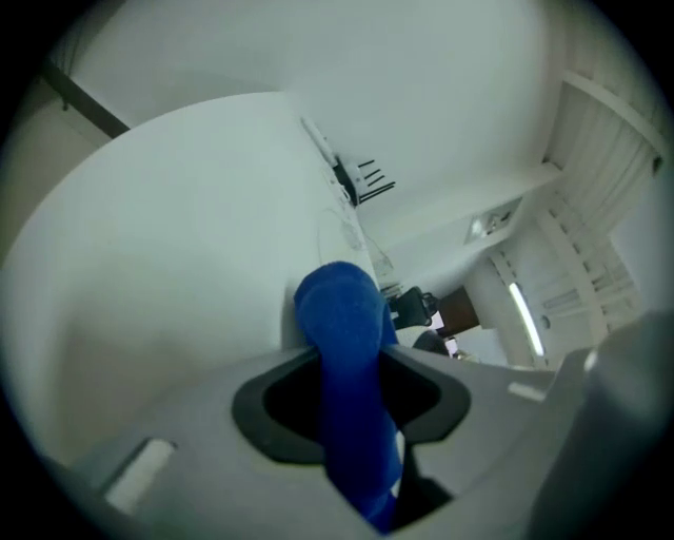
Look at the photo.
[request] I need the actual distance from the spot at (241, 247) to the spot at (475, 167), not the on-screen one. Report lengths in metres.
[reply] 1.463 metres
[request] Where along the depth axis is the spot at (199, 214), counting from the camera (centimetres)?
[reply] 7.6 centimetres
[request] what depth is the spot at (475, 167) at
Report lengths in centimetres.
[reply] 83.7 centimetres
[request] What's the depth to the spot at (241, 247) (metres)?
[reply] 0.102 metres
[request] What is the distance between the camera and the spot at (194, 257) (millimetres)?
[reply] 67 millimetres
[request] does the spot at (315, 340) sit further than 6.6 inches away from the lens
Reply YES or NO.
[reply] NO
